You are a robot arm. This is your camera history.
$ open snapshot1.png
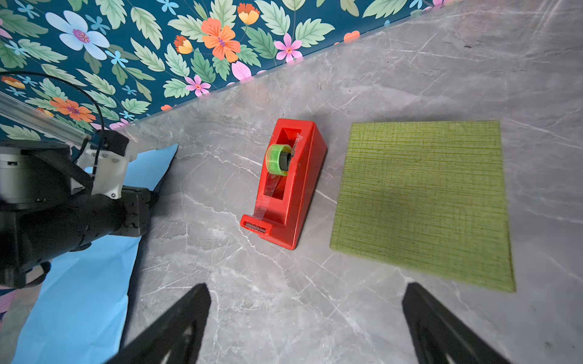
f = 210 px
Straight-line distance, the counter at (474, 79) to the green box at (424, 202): 0.225 m.
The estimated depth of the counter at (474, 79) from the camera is 0.260 m.
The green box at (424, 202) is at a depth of 0.167 m.
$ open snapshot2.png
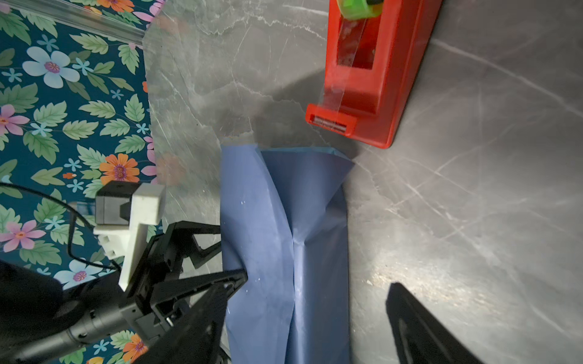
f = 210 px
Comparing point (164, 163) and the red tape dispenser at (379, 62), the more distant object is point (164, 163).
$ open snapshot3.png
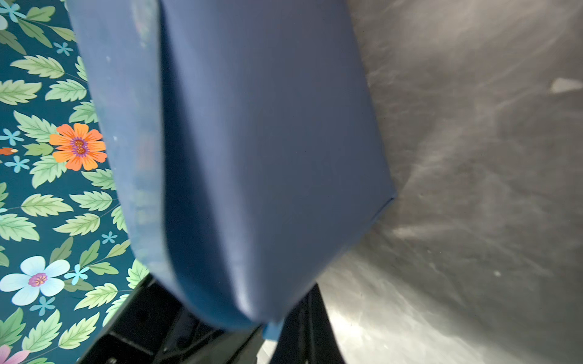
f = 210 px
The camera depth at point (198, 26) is 0.050 m.
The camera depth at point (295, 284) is 0.066 m.
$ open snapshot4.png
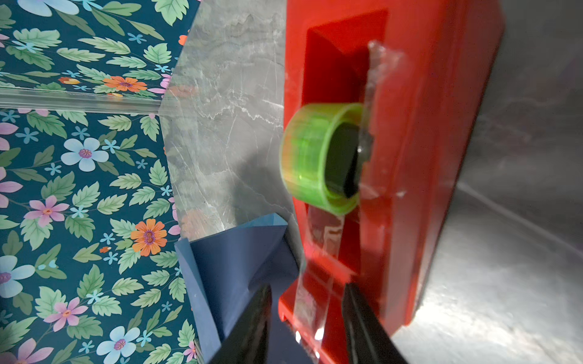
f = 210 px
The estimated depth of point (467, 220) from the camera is 0.095 m.
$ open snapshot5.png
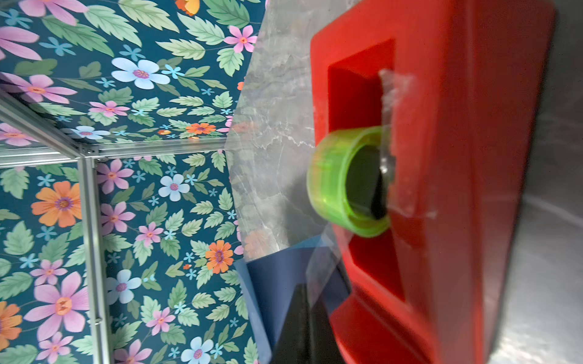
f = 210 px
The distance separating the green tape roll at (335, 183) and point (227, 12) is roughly 0.367 m.
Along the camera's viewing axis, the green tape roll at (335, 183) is 0.068 m out.
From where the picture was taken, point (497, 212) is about 0.069 m away.
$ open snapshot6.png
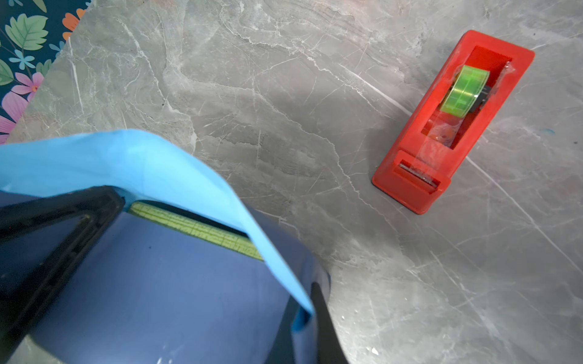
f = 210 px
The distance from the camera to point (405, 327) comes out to 0.188 m.
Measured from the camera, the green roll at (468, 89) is 0.153 m away.
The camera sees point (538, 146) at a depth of 0.193 m.
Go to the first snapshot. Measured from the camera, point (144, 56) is 0.462 m away.
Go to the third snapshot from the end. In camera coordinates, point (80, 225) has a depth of 0.596 m.
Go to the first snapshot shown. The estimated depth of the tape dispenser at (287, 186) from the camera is 0.249 m.
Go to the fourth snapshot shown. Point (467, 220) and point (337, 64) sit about 0.094 m from each other.
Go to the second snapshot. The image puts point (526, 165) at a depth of 0.121 m.
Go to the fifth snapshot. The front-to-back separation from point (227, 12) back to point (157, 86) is 0.137 m.
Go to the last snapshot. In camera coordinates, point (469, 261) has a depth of 0.187 m.
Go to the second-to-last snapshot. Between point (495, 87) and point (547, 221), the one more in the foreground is point (495, 87).
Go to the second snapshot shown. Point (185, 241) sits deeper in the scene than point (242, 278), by 0.061 m.
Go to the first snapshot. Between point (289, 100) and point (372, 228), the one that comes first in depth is point (372, 228).
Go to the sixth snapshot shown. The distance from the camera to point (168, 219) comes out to 0.122 m.
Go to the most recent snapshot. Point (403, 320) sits 0.189 m from the camera.
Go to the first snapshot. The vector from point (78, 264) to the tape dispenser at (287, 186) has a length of 0.498 m.
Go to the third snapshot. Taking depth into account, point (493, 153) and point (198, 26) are 0.098 m apart.
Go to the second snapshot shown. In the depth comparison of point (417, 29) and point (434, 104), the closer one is point (417, 29).
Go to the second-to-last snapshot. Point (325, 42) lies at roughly 0.076 m from the camera.
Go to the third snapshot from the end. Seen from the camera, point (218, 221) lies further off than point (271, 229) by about 0.184 m.
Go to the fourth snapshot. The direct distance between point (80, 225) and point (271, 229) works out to 0.682 m.
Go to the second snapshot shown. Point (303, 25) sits 0.227 m from the camera.
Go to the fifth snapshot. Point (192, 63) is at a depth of 0.407 m.
